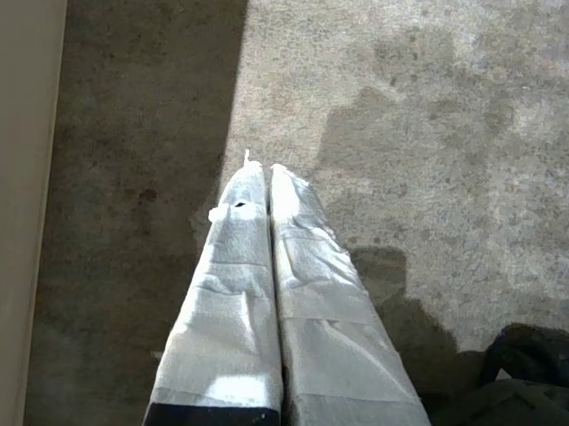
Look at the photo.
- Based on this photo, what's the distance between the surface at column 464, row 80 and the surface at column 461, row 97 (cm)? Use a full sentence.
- The surface at column 464, row 80 and the surface at column 461, row 97 sit about 1.7 cm from each other.
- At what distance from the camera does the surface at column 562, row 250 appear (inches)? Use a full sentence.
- Looking through the camera, the surface at column 562, row 250 is about 23.4 in away.
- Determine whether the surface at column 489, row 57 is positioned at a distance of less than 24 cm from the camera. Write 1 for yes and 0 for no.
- 0
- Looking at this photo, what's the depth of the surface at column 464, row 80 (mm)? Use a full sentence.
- Looking through the camera, the surface at column 464, row 80 is about 549 mm away.
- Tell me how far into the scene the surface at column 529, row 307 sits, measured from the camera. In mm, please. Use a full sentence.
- Relative to the camera, the surface at column 529, row 307 sits at a depth of 601 mm.
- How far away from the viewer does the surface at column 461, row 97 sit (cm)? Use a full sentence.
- From the viewpoint of this photo, the surface at column 461, row 97 is 55.2 cm away.
